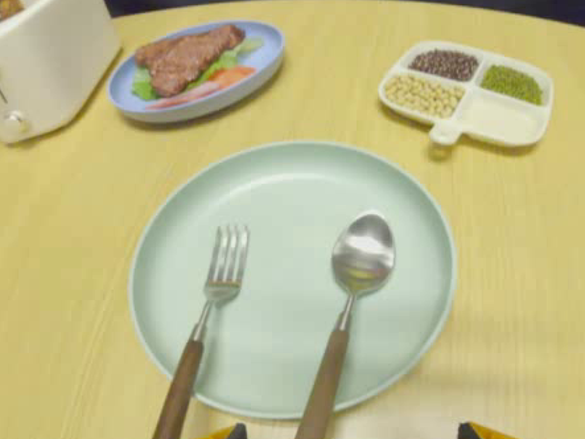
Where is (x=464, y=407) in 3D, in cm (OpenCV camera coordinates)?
(9.3, 12.2, 20.4)

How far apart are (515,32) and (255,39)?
1.201 ft

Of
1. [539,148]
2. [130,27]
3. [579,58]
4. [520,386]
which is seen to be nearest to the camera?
[520,386]

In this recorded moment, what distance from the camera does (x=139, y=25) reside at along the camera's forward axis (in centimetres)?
65.0

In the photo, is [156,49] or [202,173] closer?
[202,173]

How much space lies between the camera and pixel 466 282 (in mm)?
257

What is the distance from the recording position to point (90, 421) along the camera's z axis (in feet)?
0.741

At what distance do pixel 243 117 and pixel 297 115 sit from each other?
54mm

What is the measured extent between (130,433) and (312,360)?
13.0 centimetres

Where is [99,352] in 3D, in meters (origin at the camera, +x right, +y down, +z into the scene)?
(-0.137, 0.100, 0.258)

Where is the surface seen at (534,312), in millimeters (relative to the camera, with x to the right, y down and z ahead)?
(152, 67, 233)

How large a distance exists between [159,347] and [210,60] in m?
0.359

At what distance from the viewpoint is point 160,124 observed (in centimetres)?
42.0

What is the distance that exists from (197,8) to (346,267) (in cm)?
65.6

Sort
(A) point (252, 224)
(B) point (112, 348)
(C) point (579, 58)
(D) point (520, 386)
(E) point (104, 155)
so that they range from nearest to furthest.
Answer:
(D) point (520, 386) < (B) point (112, 348) < (A) point (252, 224) < (E) point (104, 155) < (C) point (579, 58)

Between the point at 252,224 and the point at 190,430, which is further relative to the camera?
the point at 252,224

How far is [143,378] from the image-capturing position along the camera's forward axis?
243 millimetres

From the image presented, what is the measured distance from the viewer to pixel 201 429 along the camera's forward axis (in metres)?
0.219

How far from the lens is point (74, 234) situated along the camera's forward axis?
33.4cm

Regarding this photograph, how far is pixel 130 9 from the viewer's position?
741mm

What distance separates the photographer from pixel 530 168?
1.029 ft

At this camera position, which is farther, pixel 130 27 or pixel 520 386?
pixel 130 27

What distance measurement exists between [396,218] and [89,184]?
0.937ft
